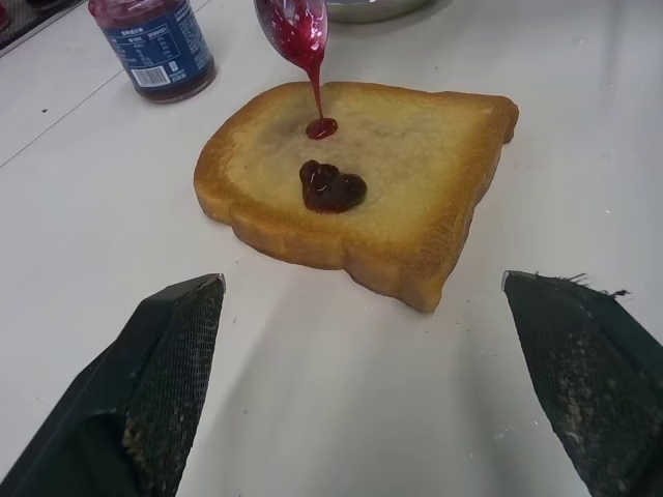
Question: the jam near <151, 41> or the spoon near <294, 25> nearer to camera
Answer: The spoon

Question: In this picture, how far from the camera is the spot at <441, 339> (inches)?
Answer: Roughly 5.9 inches

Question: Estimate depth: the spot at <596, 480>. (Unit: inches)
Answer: Roughly 2.7 inches

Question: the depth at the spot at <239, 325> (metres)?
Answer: Roughly 0.166 metres

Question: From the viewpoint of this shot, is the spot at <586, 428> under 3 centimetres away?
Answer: No

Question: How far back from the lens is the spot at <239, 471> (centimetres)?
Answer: Roughly 13.3 centimetres

